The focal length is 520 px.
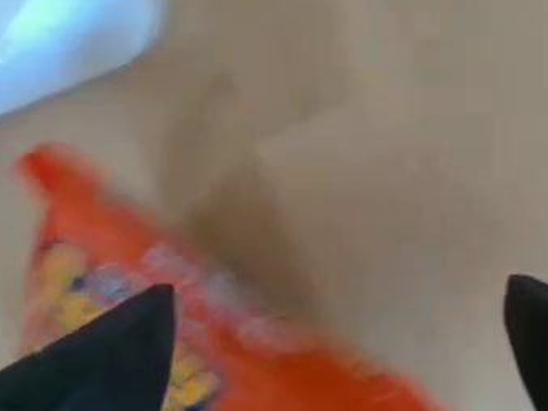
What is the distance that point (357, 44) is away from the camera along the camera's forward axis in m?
0.20

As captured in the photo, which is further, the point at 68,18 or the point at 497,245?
the point at 68,18

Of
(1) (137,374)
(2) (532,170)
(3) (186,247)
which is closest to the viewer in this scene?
(1) (137,374)

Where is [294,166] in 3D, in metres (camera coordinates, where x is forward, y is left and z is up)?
(0.205, -0.008, 0.015)

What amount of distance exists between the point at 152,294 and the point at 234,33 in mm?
136

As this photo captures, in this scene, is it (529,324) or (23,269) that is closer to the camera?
(529,324)

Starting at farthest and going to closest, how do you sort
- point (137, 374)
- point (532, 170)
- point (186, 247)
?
point (186, 247)
point (532, 170)
point (137, 374)

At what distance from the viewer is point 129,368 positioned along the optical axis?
0.08 metres

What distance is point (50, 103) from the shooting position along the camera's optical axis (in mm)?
226

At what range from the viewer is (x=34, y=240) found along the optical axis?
0.759 ft

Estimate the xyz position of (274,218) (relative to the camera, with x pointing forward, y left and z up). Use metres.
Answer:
(0.208, 0.000, -0.005)

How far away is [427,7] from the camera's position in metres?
0.19

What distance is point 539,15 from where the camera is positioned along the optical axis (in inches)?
7.19

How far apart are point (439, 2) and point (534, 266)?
101 millimetres

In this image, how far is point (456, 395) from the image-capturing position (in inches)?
7.70

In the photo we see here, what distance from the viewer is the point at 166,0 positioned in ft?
0.69

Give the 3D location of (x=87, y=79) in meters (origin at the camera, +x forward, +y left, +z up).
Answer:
(0.219, 0.077, 0.052)

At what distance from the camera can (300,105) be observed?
0.666 ft

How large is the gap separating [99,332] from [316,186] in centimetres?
13.2

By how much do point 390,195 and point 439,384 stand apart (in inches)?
2.93

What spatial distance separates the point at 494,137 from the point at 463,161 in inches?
0.53

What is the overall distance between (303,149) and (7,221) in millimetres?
137
